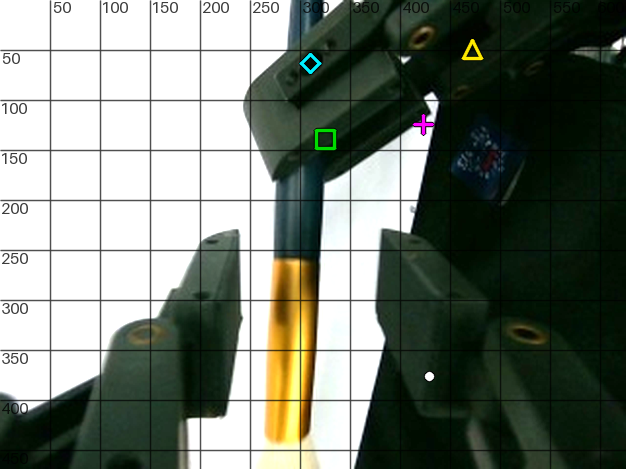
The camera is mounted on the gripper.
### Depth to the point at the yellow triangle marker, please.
11 cm

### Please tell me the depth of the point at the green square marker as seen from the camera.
8 cm

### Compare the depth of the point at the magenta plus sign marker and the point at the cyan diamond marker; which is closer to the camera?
the point at the cyan diamond marker

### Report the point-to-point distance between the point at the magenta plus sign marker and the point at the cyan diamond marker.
14 cm

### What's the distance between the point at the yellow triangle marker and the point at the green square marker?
5 cm

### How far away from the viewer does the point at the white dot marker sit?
8 cm

